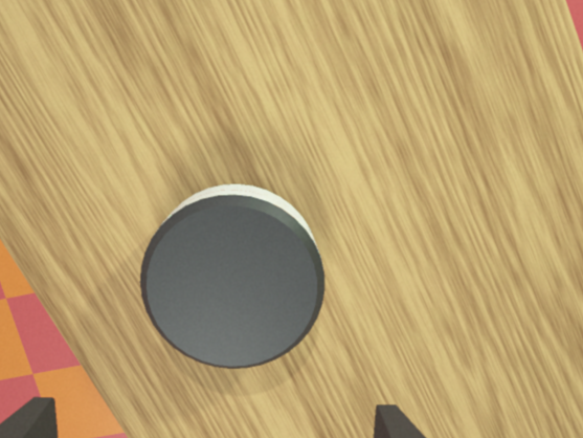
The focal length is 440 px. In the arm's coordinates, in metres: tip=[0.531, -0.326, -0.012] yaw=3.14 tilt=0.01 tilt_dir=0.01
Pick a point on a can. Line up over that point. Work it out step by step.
Can: at (232, 278)
Spot straight below the gripper: (235, 289)
Error right in the picture ≈ -0.001 m
Error up in the picture ≈ 0.005 m
Picture right, in the arm's axes = (cos(yaw), sin(yaw)) = (cos(3.14), sin(3.14)) = (-1.000, 0.002)
Picture up, in the arm's axes = (-sin(yaw), cos(yaw)) = (-0.002, -1.000)
Move = error right × picture right + error up × picture up = -0.001 × (-1.000, 0.002) + 0.005 × (-0.002, -1.000) = (0.001, -0.005) m
New position = tip + move = (0.531, -0.326) + (0.001, -0.005) = (0.532, -0.331) m
Distance to move = √(0.001² + (-0.005)²) = 0.005 m
Lined up before the move (within 0.02 m)? 0.005 < 0.02, so yes
